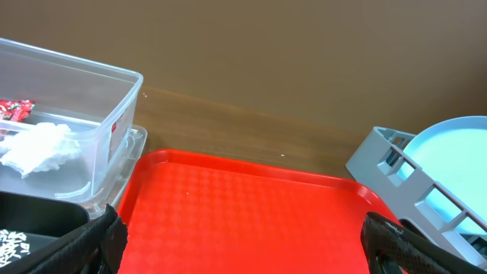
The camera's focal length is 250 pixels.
In a straight line, how far is the red tray at (243,199) from the fingertips?
(A) 0.264 m
(B) 0.169 m
(C) 0.108 m
(D) 0.414 m
=> A
